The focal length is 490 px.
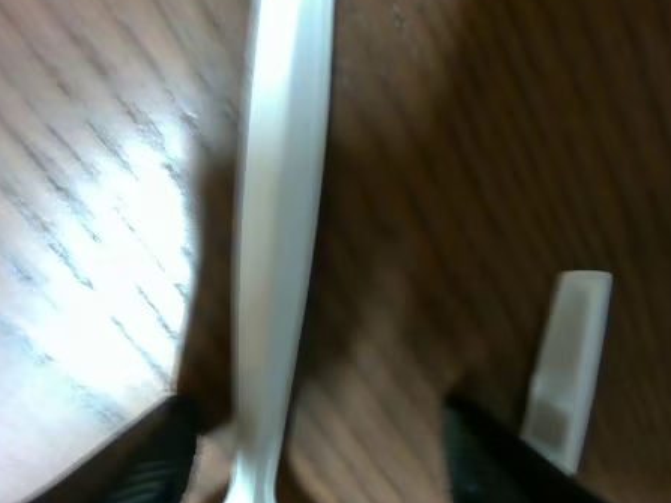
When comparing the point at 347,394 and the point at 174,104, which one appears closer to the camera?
the point at 174,104

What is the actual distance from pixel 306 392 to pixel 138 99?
0.187ft

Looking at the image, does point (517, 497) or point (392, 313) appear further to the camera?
point (392, 313)

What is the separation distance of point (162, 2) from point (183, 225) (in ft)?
0.103

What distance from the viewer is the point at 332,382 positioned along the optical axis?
0.089 meters

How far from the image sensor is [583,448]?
9.6 centimetres

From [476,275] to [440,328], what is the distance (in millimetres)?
11

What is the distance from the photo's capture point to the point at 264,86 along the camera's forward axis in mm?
65

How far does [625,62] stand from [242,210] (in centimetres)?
5.6

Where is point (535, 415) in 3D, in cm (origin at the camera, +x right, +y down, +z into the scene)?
(3.7, 3.0, 9.2)

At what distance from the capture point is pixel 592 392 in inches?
3.55

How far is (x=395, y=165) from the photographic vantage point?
2.82 inches

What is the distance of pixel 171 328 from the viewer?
0.083m

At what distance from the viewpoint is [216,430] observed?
0.094 metres

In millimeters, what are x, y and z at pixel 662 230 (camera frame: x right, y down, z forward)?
(50, -3, 76)

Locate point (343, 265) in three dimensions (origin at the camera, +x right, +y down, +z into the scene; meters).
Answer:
(0.001, 0.002, 0.079)

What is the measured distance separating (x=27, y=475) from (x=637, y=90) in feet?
0.429

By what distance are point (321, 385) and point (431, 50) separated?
5.8 cm

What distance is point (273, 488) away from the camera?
0.098 meters

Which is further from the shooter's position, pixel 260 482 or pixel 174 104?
pixel 260 482

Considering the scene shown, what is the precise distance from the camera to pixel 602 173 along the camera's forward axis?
0.072 metres
